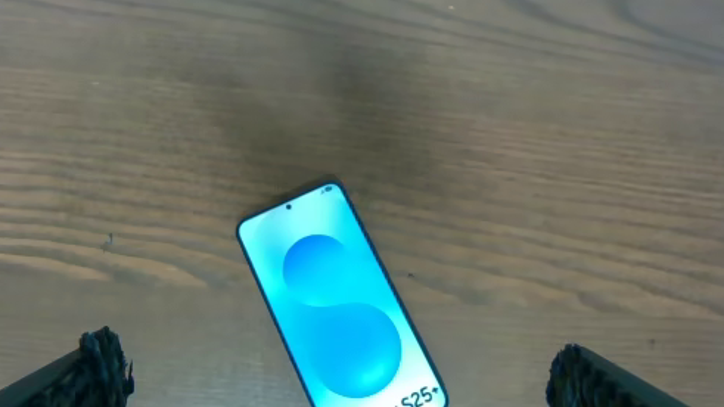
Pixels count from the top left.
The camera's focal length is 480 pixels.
Is the spot at <282, 124> less than 20 centimetres from the camera?
(A) No (B) Yes
A

How far is the spot at <541, 369> from me, looking through this camera?
(A) 31 centimetres (B) 48 centimetres (C) 19 centimetres (D) 76 centimetres
A

What's the z-distance of the spot at <446, 34> from the camera?
(A) 55 centimetres (B) 37 centimetres
B

Estimate depth: the spot at <565, 297>.
(A) 32 centimetres (B) 22 centimetres
A

What is the direct line distance between the spot at <541, 369> and the spot at <661, 176>?
(A) 30 centimetres (B) 9 centimetres (C) 17 centimetres (D) 5 centimetres
C

